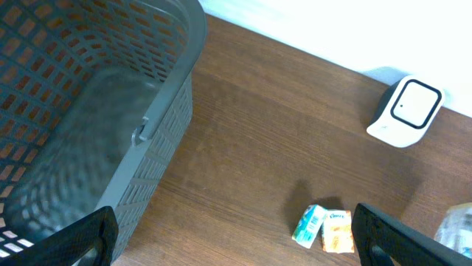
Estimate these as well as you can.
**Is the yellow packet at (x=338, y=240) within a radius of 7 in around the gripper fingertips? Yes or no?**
No

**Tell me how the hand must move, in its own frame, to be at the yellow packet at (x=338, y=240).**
Right 7.5 in; down 12.1 in; forward 9.7 in

